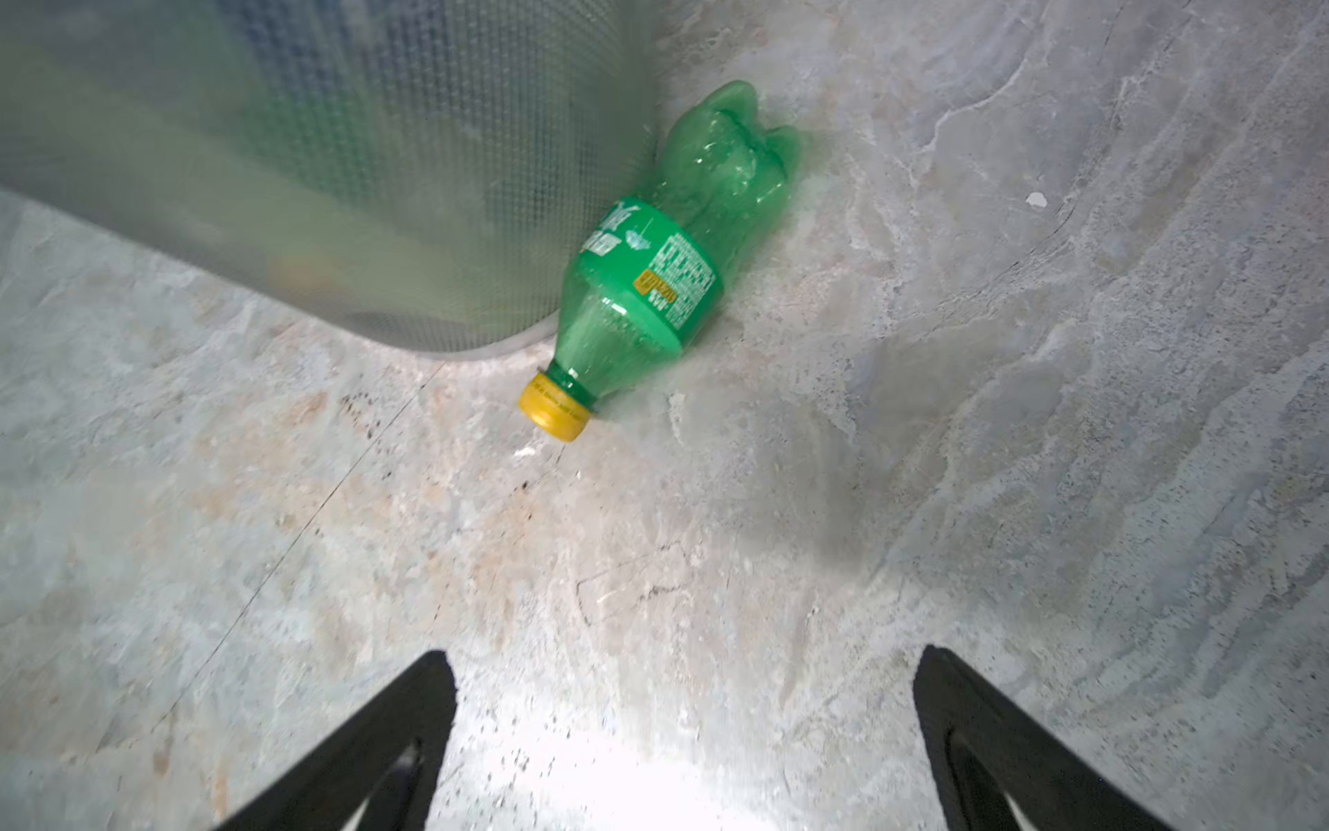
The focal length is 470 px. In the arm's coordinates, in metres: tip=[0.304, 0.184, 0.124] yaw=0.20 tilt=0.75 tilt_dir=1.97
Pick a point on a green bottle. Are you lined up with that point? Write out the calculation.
Green bottle: at (657, 261)
Spot straight below the gripper: (725, 606)
Gap right in the picture ≈ -0.018 m
Gap up in the picture ≈ 0.123 m
Picture right, in the arm's axes = (cos(yaw), sin(yaw)) = (cos(0.20), sin(0.20)) = (0.980, 0.199)
Picture up, in the arm's axes = (-sin(yaw), cos(yaw)) = (-0.199, 0.980)
Move = gap right × picture right + gap up × picture up = -0.018 × (0.980, 0.199) + 0.123 × (-0.199, 0.980) = (-0.042, 0.117) m
Target = tip + move = (0.304, 0.184) + (-0.042, 0.117) = (0.262, 0.301) m
Length of the move = √((-0.042)² + 0.117²) = 0.124 m
Lined up (within 0.02 m)? 0.124 ≥ 0.02, so no
